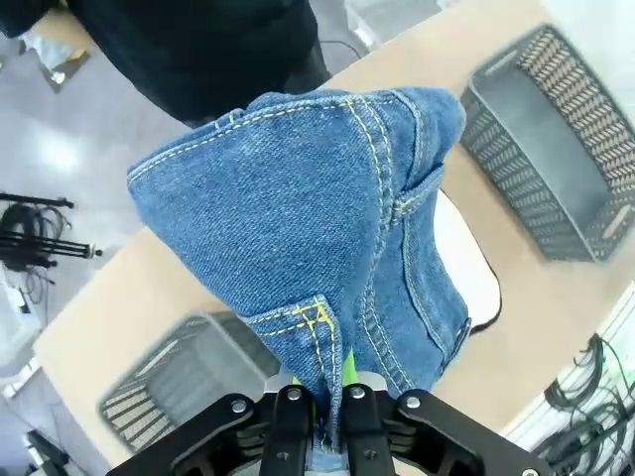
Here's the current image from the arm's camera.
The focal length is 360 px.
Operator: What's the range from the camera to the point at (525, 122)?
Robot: 487 mm
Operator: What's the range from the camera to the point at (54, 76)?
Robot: 1456 mm
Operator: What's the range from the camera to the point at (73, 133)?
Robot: 1459 mm
